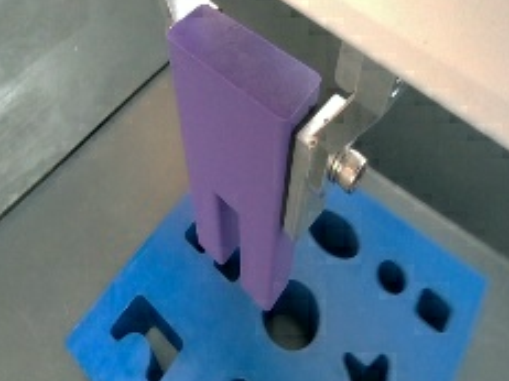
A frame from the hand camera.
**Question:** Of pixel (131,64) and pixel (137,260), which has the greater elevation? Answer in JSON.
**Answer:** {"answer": "pixel (137,260)"}

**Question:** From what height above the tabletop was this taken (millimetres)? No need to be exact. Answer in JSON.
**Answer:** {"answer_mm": 290}

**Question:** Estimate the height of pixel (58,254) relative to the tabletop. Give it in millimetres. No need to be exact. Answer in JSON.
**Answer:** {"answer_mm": 0}

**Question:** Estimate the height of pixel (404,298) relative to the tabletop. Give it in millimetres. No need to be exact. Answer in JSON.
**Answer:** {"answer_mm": 49}

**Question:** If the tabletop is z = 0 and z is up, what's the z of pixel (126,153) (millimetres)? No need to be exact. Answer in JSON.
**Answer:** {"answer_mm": 0}

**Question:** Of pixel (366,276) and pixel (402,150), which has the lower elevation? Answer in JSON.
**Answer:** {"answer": "pixel (402,150)"}

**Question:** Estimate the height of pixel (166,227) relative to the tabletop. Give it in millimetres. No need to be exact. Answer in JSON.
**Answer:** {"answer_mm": 50}

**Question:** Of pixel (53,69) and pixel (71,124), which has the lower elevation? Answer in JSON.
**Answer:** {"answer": "pixel (71,124)"}

